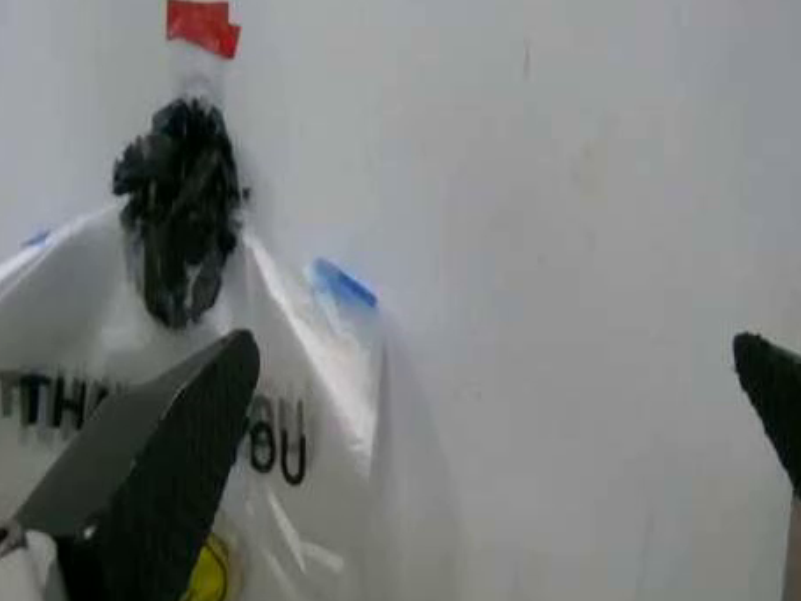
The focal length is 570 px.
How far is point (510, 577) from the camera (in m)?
0.47
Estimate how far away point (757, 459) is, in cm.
47.3
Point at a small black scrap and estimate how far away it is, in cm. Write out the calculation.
Location: (176, 176)
Edges: (124, 227), (246, 197)
Apparent span = √((246 − 124)² + (227 − 197)²) = 126 px
Actual span ≈ 9.3 cm
Distance = focal length × actual span / apparent span = 570 × 9.3 / 126 = 42.1 cm
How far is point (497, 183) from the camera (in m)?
0.46
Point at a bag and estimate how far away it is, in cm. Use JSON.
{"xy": [55, 331], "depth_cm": 42.6}
